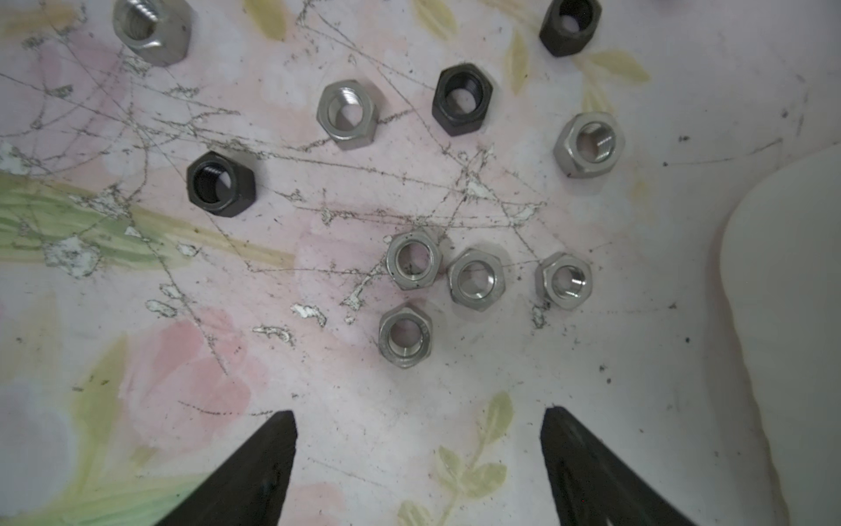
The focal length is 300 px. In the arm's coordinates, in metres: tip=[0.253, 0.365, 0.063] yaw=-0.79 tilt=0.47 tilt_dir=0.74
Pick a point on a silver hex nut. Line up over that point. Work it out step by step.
Silver hex nut: at (477, 300)
Where the gripper would land: (416, 372)
Error right in the image ≈ 0.027 m
Error up in the image ≈ 0.034 m
Image right, in the arm's axes = (cos(yaw), sin(yaw)) = (cos(-0.79), sin(-0.79)) = (0.704, -0.710)
Image up, in the arm's axes = (-sin(yaw), cos(yaw)) = (0.710, 0.704)
Move = error right * image right + error up * image up = 0.027 * (0.704, -0.710) + 0.034 * (0.710, 0.704) = (0.043, 0.005) m
Goal = tip + move = (0.253, 0.365) + (0.043, 0.005) = (0.296, 0.370) m
Length of the move = sqrt(0.043^2 + 0.005^2) = 0.043 m
Lined up already (within 0.02 m)? 0.043 >= 0.02, so no
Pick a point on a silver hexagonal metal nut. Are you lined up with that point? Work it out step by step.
Silver hexagonal metal nut: at (567, 294)
Where the gripper would land: (416, 372)
Error right in the image ≈ 0.070 m
Error up in the image ≈ 0.036 m
Image right, in the arm's axes = (cos(yaw), sin(yaw)) = (cos(-0.79), sin(-0.79)) = (0.704, -0.710)
Image up, in the arm's axes = (-sin(yaw), cos(yaw)) = (0.710, 0.704)
Move = error right * image right + error up * image up = 0.070 * (0.704, -0.710) + 0.036 * (0.710, 0.704) = (0.075, -0.024) m
Goal = tip + move = (0.253, 0.365) + (0.075, -0.024) = (0.328, 0.341) m
Length of the move = sqrt(0.075^2 + (-0.024)^2) = 0.079 m
Lined up (within 0.02 m)? 0.079 >= 0.02, so no
